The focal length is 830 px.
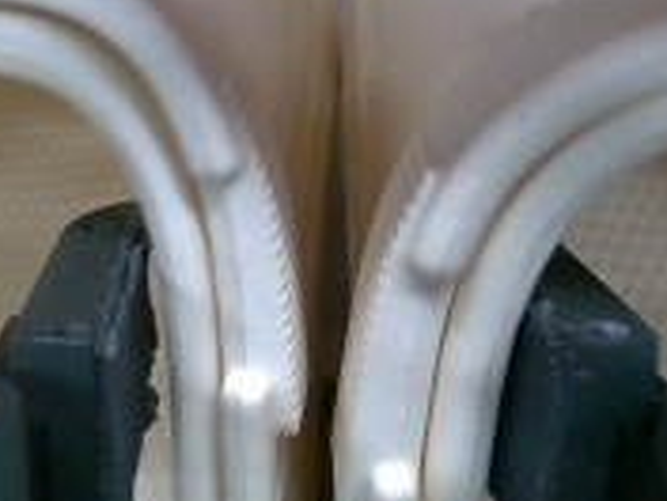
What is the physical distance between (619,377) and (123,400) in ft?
0.146

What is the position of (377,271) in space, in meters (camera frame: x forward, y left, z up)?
(0.075, -0.004, -0.002)

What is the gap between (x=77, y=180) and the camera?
6.43 inches

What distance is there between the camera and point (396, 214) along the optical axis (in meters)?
0.074

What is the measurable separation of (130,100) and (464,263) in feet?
0.115

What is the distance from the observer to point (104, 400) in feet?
0.233

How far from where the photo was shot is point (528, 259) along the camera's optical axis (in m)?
0.075

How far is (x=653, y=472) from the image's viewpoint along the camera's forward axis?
0.074 m

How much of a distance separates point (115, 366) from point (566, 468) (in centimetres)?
4.1

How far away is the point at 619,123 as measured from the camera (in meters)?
0.072

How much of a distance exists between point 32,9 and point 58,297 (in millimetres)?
28

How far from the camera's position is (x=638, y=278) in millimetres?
138

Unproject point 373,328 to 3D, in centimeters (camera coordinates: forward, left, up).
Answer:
(7.6, -0.3, -0.7)

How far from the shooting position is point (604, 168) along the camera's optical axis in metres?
0.073

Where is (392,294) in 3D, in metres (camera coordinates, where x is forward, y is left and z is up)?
(0.075, -0.005, -0.004)

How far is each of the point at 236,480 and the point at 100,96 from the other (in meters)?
0.040

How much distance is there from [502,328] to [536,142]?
0.017 m

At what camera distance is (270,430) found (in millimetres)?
81
